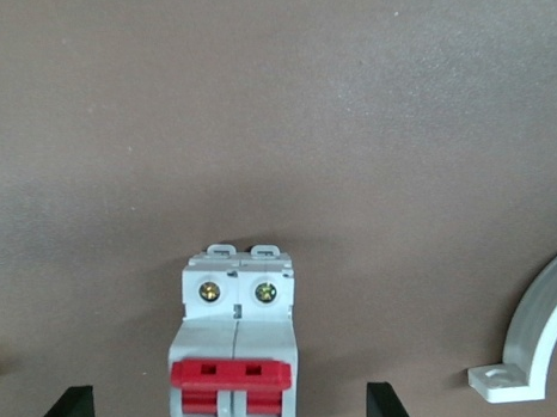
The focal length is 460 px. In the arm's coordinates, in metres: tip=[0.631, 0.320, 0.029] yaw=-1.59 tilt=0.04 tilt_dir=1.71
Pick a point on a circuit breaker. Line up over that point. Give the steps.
Circuit breaker: pixel (232, 359)
Where the gripper would land: (230, 392)
Error right in the picture ≈ 0.004 m
Error up in the picture ≈ 0.028 m
Picture right, in the arm's axes = (cos(yaw), sin(yaw)) = (cos(-1.59), sin(-1.59)) = (-0.019, -1.000)
Picture up, in the arm's axes = (-sin(yaw), cos(yaw)) = (1.000, -0.019)
Move = error right × picture right + error up × picture up = 0.004 × (-0.019, -1.000) + 0.028 × (1.000, -0.019) = (0.028, -0.005) m
Target = tip + move = (0.631, 0.320) + (0.028, -0.005) = (0.659, 0.315) m
Distance to move = √(0.028² + (-0.005)²) = 0.028 m
Lined up before moving (within 0.02 m)? 0.028 ≥ 0.02, so no
